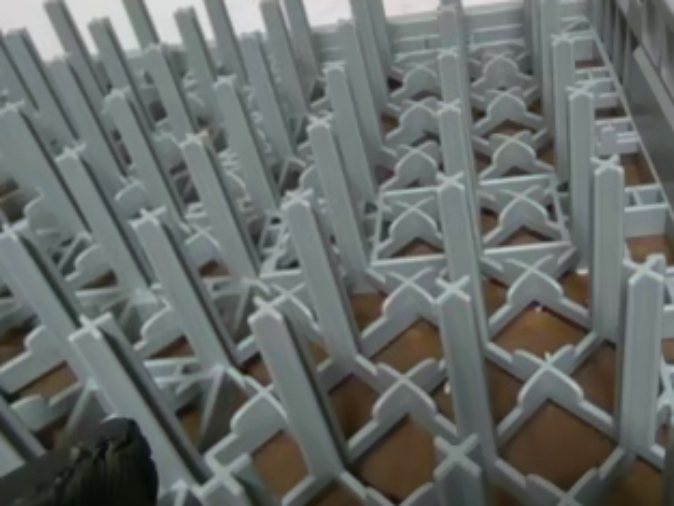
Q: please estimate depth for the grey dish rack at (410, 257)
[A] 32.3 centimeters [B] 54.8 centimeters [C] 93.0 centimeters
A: [A]
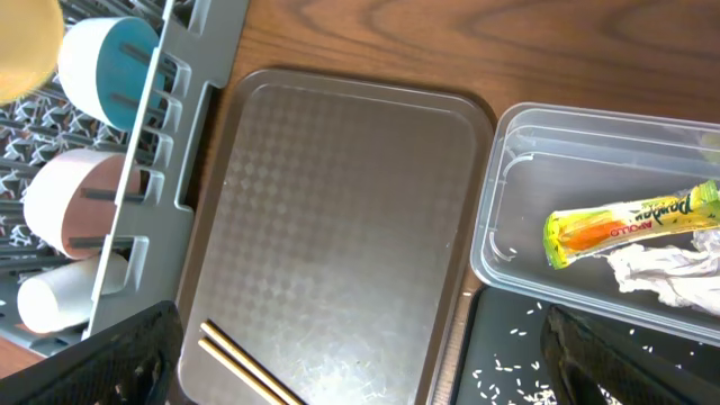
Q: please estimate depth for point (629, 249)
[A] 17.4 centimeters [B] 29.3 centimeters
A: [B]
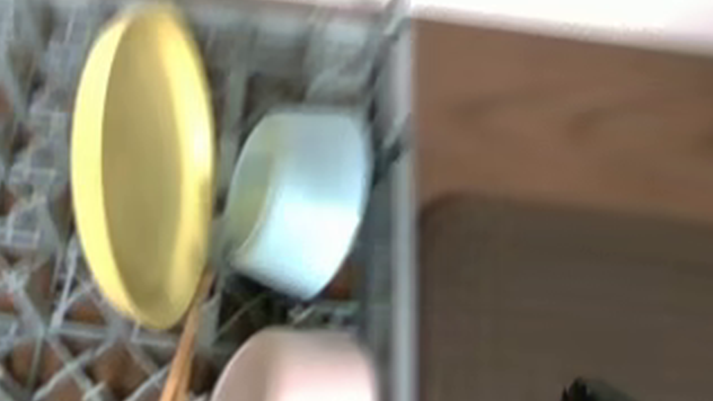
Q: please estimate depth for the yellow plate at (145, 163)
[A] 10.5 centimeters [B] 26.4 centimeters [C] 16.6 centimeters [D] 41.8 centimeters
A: [D]
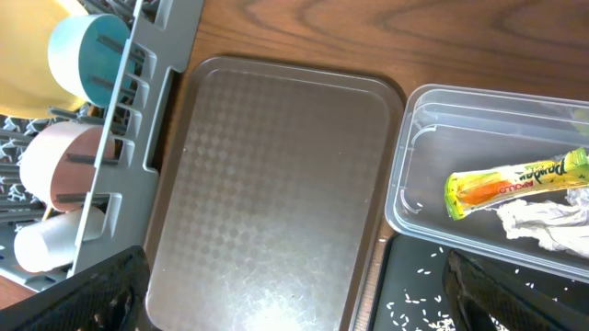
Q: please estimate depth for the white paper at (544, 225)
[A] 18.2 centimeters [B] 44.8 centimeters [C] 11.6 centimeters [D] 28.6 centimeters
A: [D]
